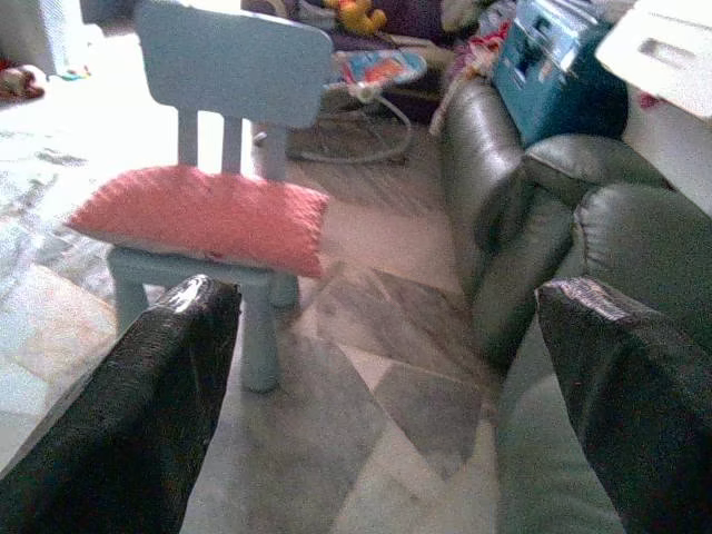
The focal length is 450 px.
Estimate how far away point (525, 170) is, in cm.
85.1
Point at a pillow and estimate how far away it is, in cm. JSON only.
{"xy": [224, 217], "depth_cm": 78.2}
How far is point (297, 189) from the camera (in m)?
0.909
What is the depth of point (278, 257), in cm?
74.9
